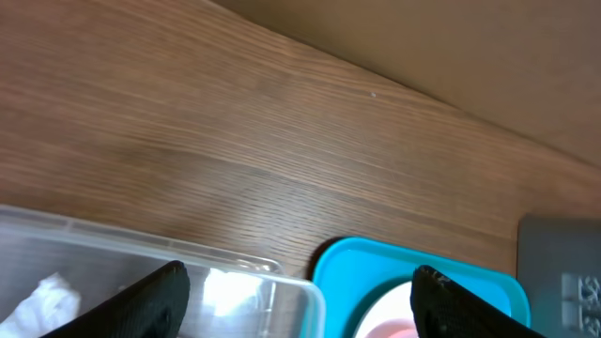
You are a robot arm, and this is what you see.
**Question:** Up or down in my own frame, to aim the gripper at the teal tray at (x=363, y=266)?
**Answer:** down

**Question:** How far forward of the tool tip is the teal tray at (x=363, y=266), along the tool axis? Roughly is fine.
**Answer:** 19 cm

